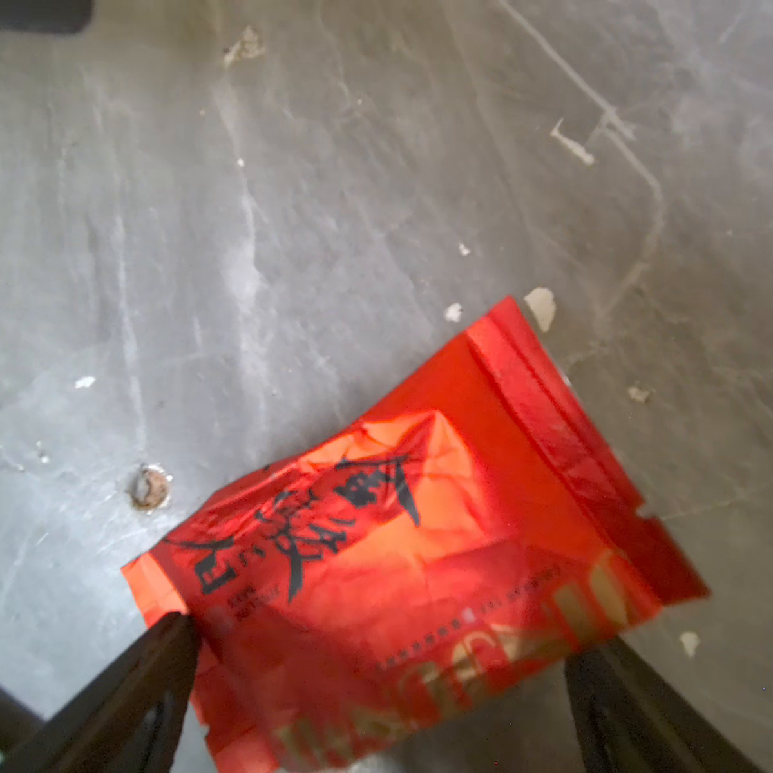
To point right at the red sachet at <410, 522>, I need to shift 0.6 centimeters to the right and 3.2 centimeters up.
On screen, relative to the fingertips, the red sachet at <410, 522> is higher.
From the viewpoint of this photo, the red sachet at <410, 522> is 7.9 centimeters away.
